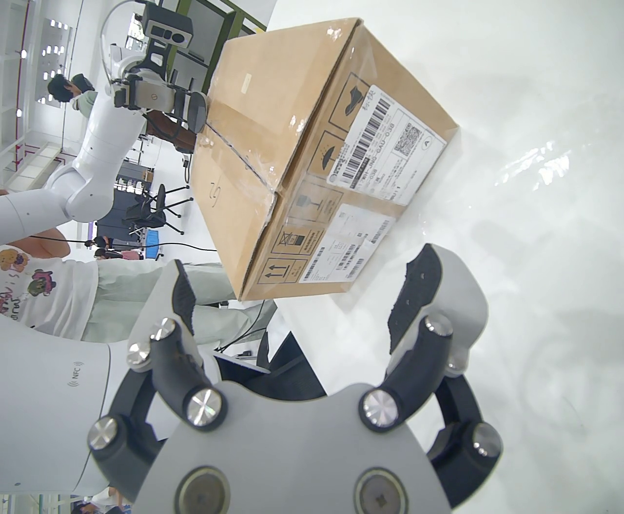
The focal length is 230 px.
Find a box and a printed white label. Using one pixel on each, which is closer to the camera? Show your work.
Box: pixel (319, 139), depth ≈ 16.8 cm
Printed white label: pixel (388, 152), depth ≈ 20.3 cm
Depths: 16.8 < 20.3
Answer: box
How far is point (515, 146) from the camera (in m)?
0.189
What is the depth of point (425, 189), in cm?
25.3
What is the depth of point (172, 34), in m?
0.315
